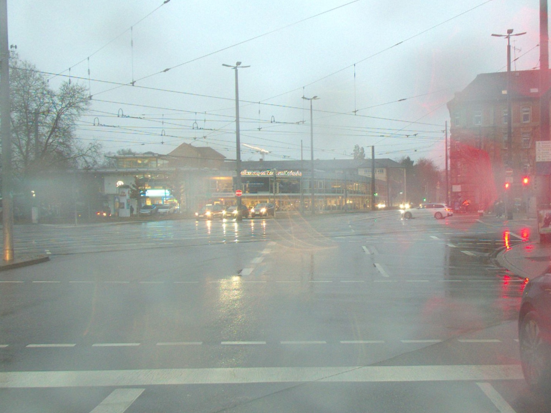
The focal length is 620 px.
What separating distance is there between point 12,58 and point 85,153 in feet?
220

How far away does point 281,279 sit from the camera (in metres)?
12.9

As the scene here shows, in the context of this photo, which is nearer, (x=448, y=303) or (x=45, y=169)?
(x=448, y=303)

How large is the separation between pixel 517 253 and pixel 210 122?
2860cm

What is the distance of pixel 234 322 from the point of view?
8.28 m

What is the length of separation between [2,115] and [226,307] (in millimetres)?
9688

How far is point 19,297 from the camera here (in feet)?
34.2

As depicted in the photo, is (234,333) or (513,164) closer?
(234,333)

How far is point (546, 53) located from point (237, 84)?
48842mm

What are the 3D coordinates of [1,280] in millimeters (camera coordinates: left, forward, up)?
(5624, 12967, -1458)

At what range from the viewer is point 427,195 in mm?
63161

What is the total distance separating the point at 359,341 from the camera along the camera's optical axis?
7123mm

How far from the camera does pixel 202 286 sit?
39.8 ft

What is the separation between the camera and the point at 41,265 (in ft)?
51.9

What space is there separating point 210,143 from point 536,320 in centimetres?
5265

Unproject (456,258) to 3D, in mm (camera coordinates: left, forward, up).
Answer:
(-14732, 49552, -4051)

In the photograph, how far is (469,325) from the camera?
26.5 feet

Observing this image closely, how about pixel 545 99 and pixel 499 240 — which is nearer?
pixel 545 99

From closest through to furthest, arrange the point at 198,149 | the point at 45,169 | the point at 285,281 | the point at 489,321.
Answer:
the point at 489,321 → the point at 285,281 → the point at 198,149 → the point at 45,169

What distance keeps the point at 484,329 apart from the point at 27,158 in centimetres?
8080

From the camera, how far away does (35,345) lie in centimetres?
699

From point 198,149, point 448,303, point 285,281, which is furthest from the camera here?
point 198,149

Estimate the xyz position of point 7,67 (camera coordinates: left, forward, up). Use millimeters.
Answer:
(6782, 15989, 3350)
